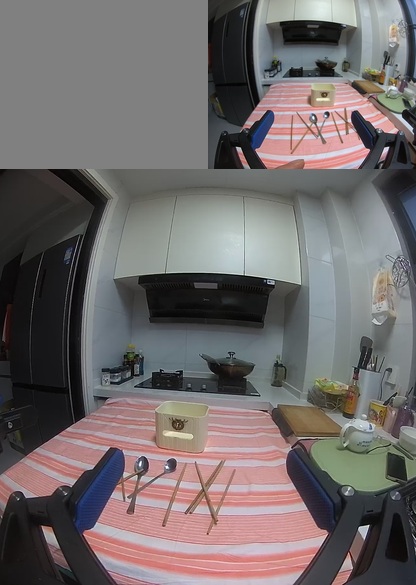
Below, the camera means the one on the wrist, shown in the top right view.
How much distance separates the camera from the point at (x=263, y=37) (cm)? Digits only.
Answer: 90.5
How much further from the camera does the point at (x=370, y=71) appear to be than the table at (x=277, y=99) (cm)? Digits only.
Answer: 29.8
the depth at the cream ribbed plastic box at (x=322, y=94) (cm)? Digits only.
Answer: 57.2
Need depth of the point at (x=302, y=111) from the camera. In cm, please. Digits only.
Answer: 55.5
